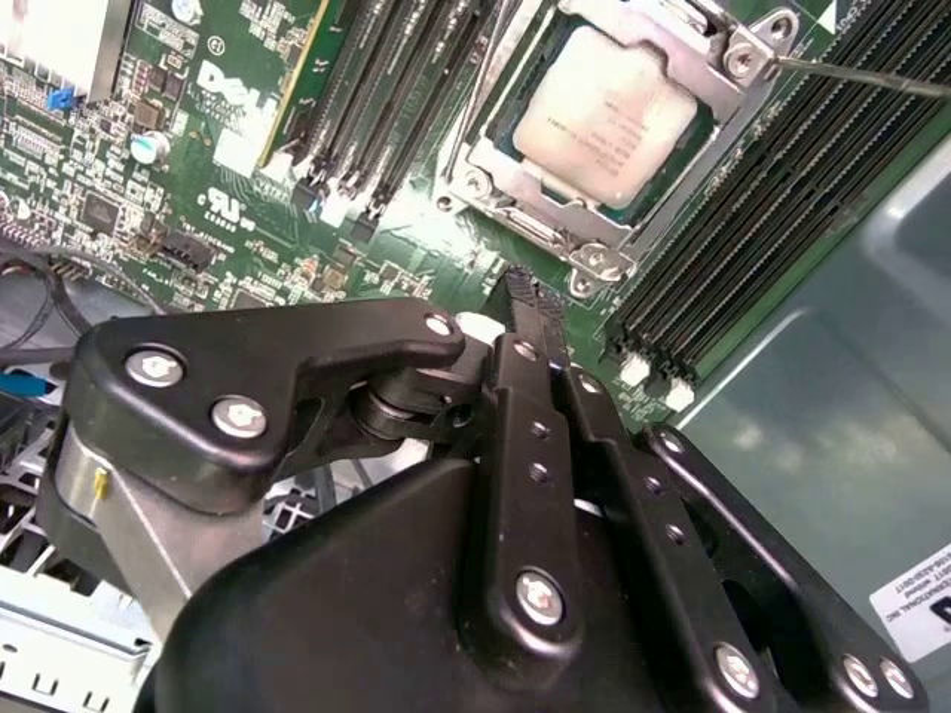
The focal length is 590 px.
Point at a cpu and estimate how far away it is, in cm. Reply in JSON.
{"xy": [617, 110], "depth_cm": 17.0}
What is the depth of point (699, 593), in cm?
7.4
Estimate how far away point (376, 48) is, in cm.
16.9
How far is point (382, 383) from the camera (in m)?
0.108
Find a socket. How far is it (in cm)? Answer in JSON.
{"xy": [711, 60], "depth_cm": 16.7}
